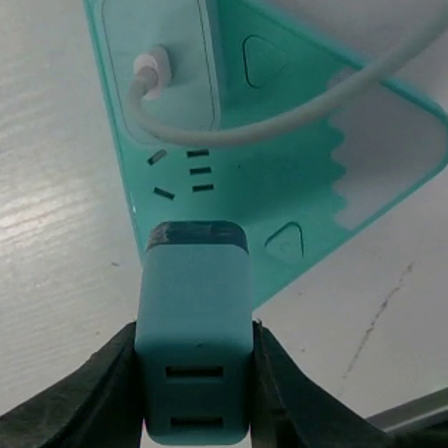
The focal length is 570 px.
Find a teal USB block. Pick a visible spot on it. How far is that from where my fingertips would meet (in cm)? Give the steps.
Where the fingertips would meet: at (197, 339), depth ~ 14.9 cm
Teal USB block: at (195, 332), depth ~ 12.2 cm
Ahead = object depth - fingertip depth = 12.2 - 14.9 = -2.7 cm
Right of the fingertips ~ 0.1 cm
Down from the fingertips ~ -0.5 cm
Distance = sqrt(ahead**2 + right**2 + down**2) = sqrt((-2.7)**2 + 0.1**2 + (-0.5)**2) = 2.7 cm
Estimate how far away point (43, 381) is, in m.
0.267
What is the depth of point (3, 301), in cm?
24.5
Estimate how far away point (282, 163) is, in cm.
19.3
